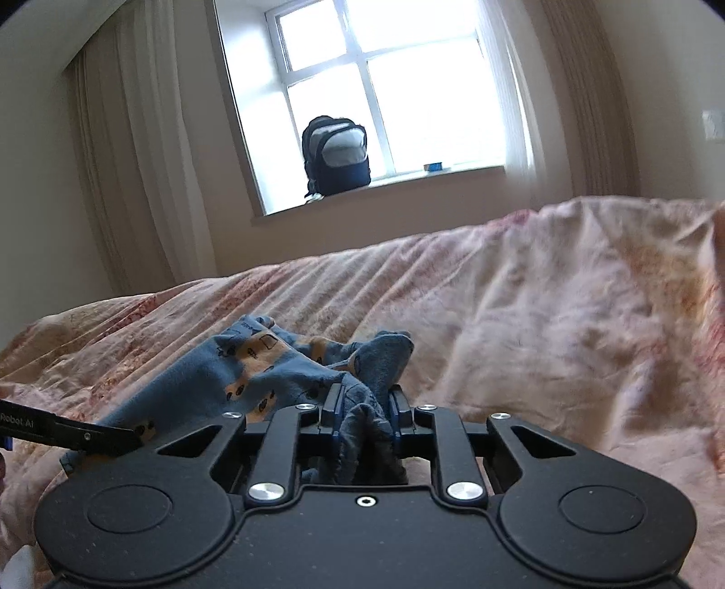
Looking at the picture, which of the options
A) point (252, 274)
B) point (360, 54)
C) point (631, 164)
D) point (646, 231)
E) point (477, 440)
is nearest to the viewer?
point (477, 440)

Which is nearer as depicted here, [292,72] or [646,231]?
[646,231]

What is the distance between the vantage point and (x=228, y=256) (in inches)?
70.79

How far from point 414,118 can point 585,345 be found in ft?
7.158

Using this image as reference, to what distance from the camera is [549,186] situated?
1190 millimetres

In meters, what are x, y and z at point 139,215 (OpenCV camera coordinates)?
(-1.450, -0.616, 1.727)

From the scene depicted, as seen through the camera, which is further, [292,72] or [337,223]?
[292,72]

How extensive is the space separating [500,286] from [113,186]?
2.422m

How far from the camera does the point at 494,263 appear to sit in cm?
30.5

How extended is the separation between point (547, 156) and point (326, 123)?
1.106 metres

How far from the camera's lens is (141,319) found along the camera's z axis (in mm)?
459

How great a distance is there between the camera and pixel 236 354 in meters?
0.211

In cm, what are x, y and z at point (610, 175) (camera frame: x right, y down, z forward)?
(100.8, -57.1, 105.3)

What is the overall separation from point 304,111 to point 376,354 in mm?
2435

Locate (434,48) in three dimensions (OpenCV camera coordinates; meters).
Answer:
(0.439, -1.732, 1.686)

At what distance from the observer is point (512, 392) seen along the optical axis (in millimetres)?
167

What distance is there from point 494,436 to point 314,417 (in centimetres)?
5.2

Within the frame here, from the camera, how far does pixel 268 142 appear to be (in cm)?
176.6

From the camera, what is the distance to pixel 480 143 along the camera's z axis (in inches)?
74.48

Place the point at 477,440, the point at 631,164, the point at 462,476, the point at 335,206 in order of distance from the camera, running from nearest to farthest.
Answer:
the point at 462,476 < the point at 477,440 < the point at 631,164 < the point at 335,206

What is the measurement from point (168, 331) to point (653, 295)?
20.94 inches

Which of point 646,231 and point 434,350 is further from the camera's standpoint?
point 646,231

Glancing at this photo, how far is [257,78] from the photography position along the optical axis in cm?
165.5
